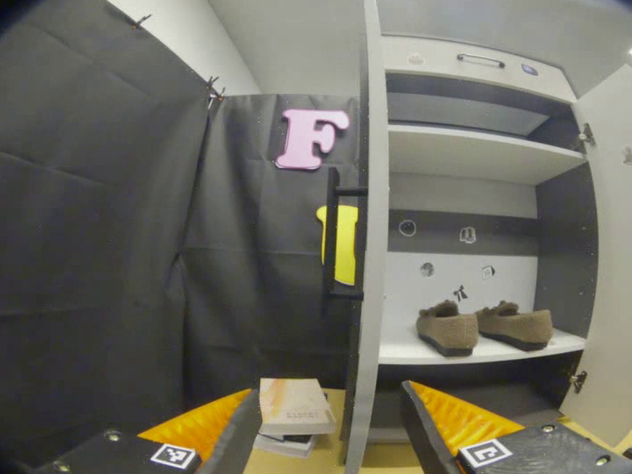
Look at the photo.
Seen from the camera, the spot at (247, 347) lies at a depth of 1.023m.
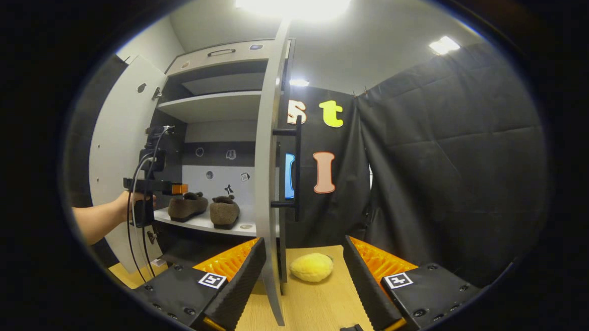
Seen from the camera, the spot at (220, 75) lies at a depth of 0.504m.
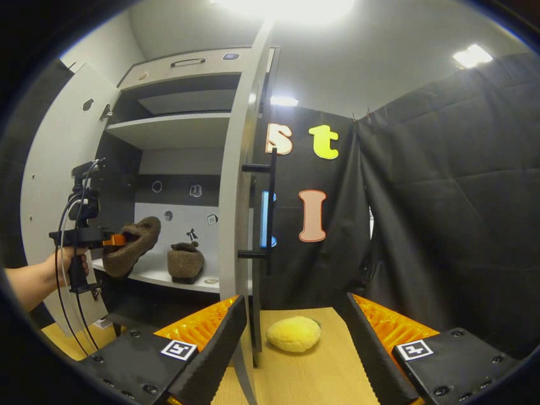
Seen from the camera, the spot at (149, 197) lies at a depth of 0.697m.
